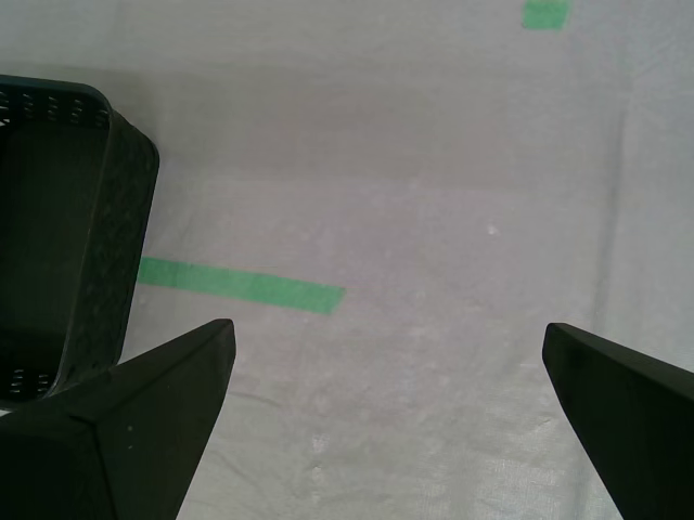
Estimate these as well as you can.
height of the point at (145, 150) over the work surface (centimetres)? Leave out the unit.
1.9

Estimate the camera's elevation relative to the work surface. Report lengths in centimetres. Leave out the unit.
27.6

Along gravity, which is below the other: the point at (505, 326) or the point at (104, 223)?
point at (505, 326)

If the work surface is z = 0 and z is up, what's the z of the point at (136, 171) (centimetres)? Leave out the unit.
2.4

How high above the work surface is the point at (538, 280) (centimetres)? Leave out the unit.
0.0

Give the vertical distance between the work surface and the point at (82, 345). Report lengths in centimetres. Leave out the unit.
4.5

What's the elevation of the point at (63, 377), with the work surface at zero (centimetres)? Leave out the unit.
5.5

